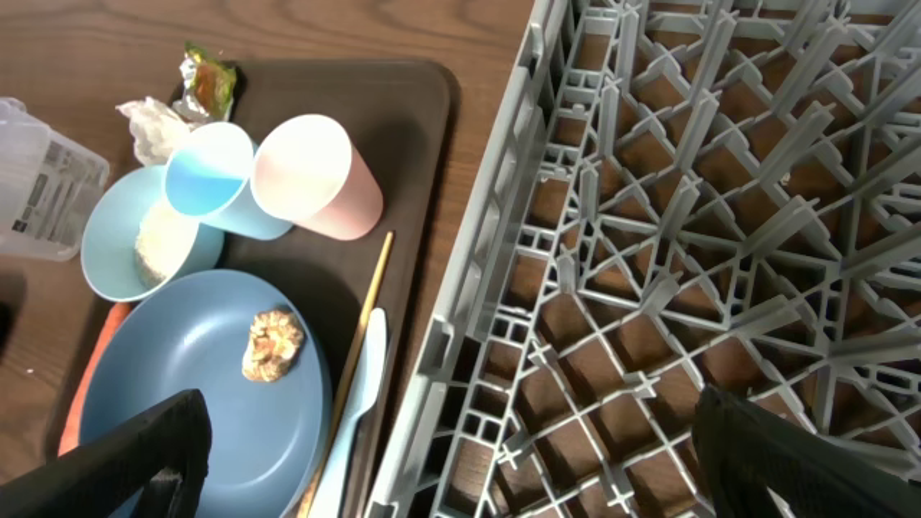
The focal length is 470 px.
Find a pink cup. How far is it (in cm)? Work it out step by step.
Pixel: (314, 186)
Edge pixels: (277, 126), (346, 239)
Span in pixels = √((346 − 277)² + (239 − 126)²) = 132 px
Physical span ≈ 9.5 cm
Depth = focal length × physical span / span in pixels = 470 × 9.5 / 132 = 33.8 cm
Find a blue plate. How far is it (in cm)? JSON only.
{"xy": [177, 346], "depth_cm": 38.2}
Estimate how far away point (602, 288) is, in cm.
32.2
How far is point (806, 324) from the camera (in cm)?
28.0
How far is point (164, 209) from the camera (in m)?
0.428
